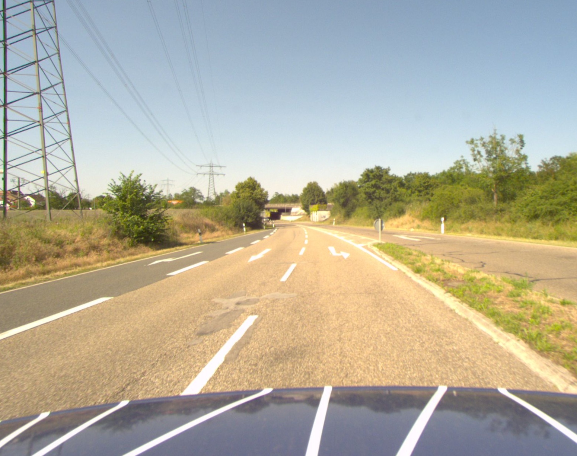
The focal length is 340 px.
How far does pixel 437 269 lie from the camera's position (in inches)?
352

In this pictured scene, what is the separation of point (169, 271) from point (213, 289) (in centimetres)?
410

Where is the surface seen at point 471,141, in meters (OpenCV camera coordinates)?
(14.11, -6.58, 24.19)

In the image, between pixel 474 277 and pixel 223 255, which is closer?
pixel 474 277

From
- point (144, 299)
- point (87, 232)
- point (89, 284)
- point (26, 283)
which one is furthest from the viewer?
point (87, 232)

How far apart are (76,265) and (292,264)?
31.1ft

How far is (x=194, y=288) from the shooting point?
9.07 metres

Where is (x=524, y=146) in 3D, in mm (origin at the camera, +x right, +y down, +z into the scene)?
(15563, -5300, 20328)

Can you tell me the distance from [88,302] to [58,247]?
10388 mm

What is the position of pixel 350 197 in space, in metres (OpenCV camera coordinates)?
(12.60, -5.99, 64.98)

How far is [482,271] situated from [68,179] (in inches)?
1444

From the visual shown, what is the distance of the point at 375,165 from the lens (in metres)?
48.8

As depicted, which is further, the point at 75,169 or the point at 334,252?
the point at 75,169

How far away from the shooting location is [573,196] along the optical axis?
16423 mm

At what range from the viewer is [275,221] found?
64.6m

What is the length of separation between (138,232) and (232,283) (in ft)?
44.1

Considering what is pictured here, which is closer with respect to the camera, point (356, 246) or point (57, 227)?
point (356, 246)

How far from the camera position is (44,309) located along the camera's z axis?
7768 millimetres

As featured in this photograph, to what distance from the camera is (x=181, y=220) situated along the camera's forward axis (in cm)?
3220

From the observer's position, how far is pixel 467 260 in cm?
1110

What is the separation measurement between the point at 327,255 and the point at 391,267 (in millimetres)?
4285

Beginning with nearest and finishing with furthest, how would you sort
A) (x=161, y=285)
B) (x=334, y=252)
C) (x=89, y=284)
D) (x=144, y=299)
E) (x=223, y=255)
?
1. (x=144, y=299)
2. (x=161, y=285)
3. (x=89, y=284)
4. (x=334, y=252)
5. (x=223, y=255)

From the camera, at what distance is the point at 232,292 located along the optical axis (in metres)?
8.21
